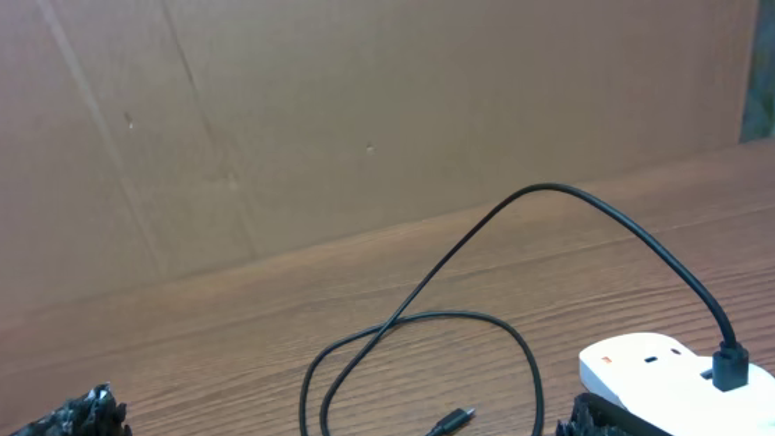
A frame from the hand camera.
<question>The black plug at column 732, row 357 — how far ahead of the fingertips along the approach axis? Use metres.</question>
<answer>0.097 metres</answer>
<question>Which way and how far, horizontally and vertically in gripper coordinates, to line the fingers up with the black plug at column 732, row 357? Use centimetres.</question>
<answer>right 17.5 centimetres, down 6.0 centimetres</answer>
